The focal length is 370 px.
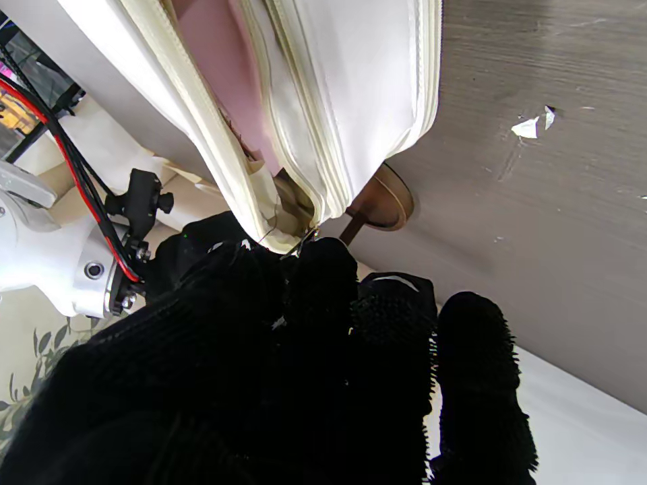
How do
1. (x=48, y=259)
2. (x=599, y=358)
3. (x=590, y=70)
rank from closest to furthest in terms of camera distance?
(x=590, y=70) → (x=48, y=259) → (x=599, y=358)

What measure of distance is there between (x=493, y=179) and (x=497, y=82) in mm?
80

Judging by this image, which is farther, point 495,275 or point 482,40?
point 495,275

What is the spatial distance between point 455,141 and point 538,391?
0.389 meters

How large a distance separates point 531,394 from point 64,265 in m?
0.537

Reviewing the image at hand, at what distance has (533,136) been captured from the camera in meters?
0.217

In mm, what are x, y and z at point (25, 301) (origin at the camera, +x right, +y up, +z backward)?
(-659, -130, -727)

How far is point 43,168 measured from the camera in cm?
85.7

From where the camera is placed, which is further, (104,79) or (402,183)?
(104,79)

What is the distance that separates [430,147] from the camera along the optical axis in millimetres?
276

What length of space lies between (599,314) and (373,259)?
299 mm

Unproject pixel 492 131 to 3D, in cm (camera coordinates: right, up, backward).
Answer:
(9.5, 6.4, -22.9)

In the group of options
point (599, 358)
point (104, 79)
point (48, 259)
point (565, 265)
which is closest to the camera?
point (48, 259)

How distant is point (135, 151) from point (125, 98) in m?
0.263

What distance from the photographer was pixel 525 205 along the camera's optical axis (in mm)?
268

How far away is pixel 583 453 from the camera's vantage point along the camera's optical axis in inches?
17.87

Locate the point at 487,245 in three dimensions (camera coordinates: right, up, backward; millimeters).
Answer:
(141, -3, -345)

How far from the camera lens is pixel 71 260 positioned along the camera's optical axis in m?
0.229

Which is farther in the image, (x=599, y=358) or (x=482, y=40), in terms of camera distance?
(x=599, y=358)

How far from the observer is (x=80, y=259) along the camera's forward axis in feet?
0.760

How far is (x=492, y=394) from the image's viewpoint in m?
0.099

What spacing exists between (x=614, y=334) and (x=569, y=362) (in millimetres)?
134

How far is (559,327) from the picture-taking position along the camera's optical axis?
39.8 centimetres
